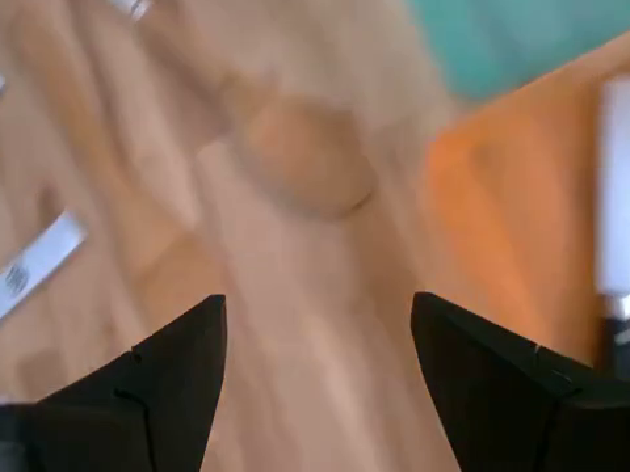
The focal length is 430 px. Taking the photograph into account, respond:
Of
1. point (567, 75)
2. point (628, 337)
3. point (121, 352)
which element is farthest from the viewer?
point (121, 352)

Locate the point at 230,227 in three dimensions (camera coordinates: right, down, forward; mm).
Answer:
(-59, -6, 290)

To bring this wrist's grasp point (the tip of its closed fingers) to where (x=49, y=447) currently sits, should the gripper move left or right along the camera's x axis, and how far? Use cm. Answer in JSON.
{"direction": "left", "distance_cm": 2.7}

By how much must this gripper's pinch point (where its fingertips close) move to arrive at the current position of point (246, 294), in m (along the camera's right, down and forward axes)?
(-0.050, 0.021, 0.176)

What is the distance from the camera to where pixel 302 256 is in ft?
0.930

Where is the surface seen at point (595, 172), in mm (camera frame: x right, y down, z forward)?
(169, -38, 267)

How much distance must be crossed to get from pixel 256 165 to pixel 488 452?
0.795 feet

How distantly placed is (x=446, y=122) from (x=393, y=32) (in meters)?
0.072

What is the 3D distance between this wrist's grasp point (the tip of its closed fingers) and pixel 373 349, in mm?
176

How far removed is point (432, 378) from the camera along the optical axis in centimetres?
9.7

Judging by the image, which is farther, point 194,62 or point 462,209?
point 194,62

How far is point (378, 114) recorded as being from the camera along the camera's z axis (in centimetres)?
28.5

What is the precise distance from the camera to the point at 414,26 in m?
0.287

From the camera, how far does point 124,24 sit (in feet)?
1.019

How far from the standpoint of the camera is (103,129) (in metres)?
0.306

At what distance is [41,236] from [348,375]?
239 mm

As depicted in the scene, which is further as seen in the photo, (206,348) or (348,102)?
(348,102)

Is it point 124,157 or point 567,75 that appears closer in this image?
point 567,75

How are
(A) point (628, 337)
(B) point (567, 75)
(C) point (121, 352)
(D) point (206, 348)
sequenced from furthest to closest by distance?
1. (C) point (121, 352)
2. (B) point (567, 75)
3. (A) point (628, 337)
4. (D) point (206, 348)

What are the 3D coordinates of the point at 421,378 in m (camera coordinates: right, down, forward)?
(0.066, 0.089, 0.270)

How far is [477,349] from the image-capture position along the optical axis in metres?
0.079

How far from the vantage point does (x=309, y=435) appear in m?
0.274

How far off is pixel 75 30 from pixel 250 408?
311 mm

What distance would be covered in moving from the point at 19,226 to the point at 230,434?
0.222 metres

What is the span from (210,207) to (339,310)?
0.112 meters

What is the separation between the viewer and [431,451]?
0.871 feet

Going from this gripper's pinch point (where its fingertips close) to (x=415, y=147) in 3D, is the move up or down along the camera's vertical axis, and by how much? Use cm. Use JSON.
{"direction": "up", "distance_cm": 7.6}
